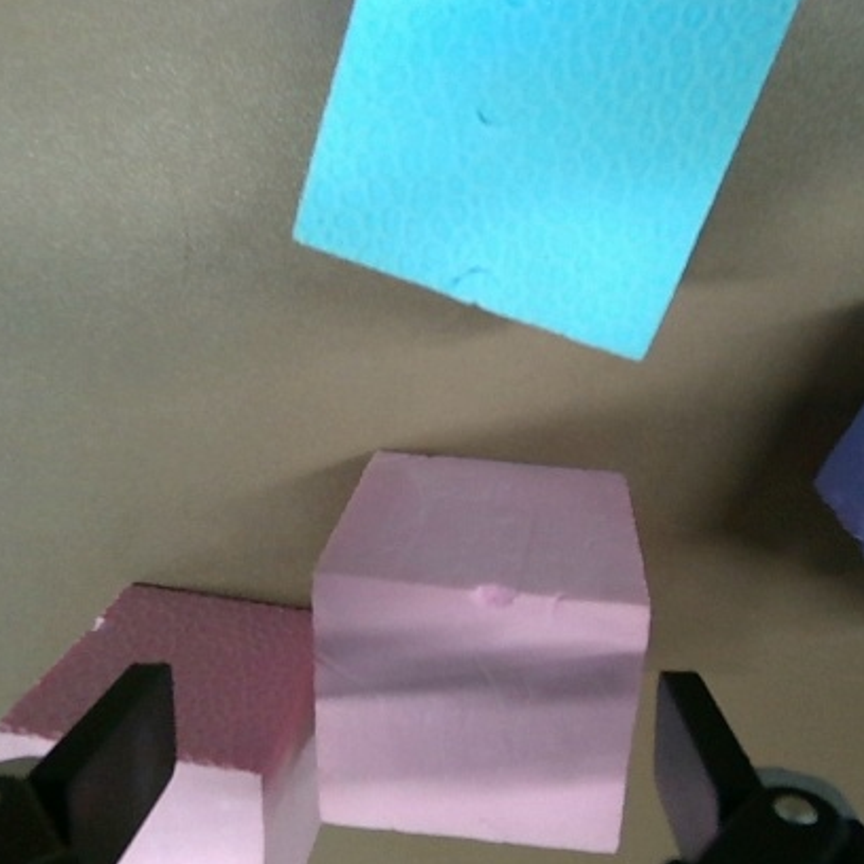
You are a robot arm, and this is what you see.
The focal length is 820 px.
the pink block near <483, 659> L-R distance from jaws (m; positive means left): -0.013
